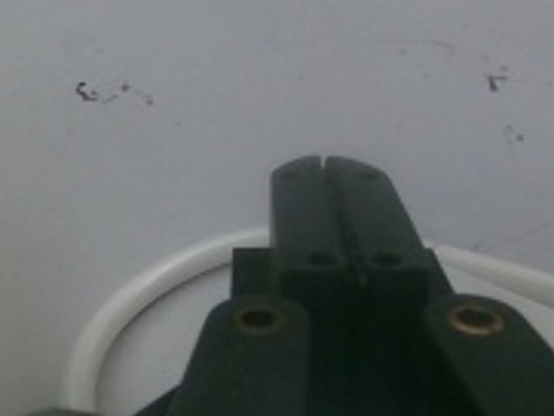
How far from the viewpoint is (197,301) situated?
0.515 ft

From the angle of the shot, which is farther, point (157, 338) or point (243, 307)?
point (157, 338)

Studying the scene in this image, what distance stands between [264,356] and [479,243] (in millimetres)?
108

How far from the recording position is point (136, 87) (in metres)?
0.215

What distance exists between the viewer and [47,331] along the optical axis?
6.16 inches

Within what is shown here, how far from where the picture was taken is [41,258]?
0.172m

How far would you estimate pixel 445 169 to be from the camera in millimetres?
177

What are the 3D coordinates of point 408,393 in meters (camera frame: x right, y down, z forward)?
(0.015, 0.021, 0.078)

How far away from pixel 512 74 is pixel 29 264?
148 mm

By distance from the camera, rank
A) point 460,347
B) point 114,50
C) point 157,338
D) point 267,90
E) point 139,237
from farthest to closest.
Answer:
point 114,50, point 267,90, point 139,237, point 157,338, point 460,347

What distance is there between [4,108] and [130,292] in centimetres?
9.5

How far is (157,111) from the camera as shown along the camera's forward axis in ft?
0.676

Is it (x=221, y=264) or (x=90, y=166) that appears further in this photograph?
(x=90, y=166)

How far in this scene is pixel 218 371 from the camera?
0.202 ft

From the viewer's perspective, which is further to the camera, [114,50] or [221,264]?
[114,50]

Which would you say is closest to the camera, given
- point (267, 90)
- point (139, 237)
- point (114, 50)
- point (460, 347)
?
point (460, 347)

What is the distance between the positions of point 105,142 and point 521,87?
124mm

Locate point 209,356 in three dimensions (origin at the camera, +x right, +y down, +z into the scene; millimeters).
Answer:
(-6, 14, 64)

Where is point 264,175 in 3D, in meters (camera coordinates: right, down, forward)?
(-0.003, -0.009, 0.182)

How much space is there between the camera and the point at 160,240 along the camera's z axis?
0.563ft

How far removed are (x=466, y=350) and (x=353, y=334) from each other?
0.017 metres

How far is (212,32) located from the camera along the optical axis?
23.2 cm

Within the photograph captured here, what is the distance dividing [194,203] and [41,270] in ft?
0.139
